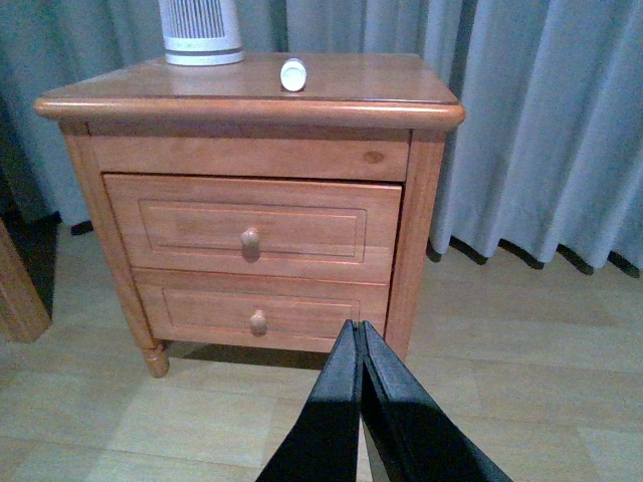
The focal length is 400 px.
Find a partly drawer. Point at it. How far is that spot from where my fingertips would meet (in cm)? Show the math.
Where the fingertips would meet: pixel (353, 335), depth ≈ 10.0 cm
Partly drawer: pixel (211, 150), depth ≈ 47.8 cm
Forward = object depth - fingertip depth = 47.8 - 10.0 = 37.8 cm
Right of the fingertips ≈ -14.0 cm
Down from the fingertips ≈ -13.7 cm
Straight-line distance = sqrt(forward^2 + right^2 + down^2) = sqrt(37.8^2 + (-14.0)^2 + (-13.7)^2) = 42.6 cm
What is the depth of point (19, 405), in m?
0.691
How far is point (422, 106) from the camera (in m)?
0.419
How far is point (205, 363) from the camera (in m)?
0.774
